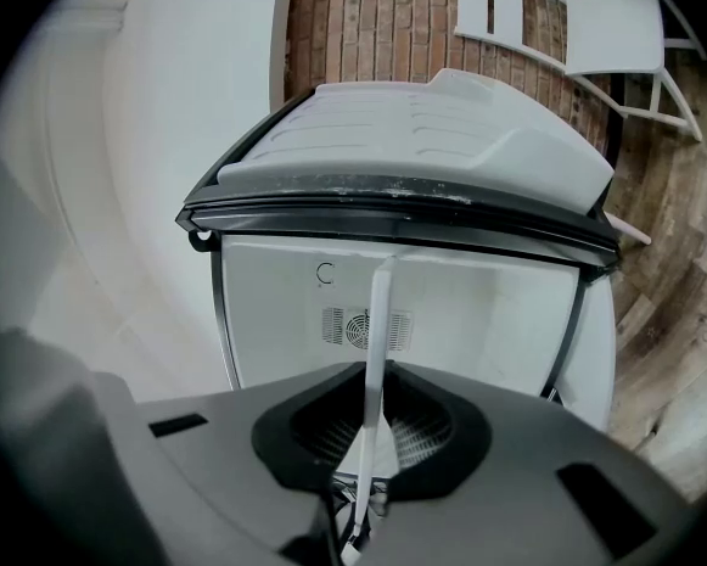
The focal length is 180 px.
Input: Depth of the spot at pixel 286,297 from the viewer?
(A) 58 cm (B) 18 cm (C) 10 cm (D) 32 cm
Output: D
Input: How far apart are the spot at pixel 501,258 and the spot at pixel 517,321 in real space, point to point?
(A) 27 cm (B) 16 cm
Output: B
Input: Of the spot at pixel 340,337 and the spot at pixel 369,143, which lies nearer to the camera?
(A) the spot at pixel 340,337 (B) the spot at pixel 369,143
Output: B
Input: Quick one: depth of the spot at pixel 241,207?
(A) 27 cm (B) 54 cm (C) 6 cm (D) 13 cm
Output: D
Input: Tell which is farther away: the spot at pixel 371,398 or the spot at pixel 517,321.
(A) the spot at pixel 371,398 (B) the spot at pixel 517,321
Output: B
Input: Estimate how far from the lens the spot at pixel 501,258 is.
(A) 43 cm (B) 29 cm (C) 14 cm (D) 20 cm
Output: C
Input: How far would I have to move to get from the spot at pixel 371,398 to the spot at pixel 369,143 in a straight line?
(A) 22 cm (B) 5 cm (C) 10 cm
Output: A
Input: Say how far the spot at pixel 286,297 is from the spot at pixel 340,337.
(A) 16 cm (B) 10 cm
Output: A
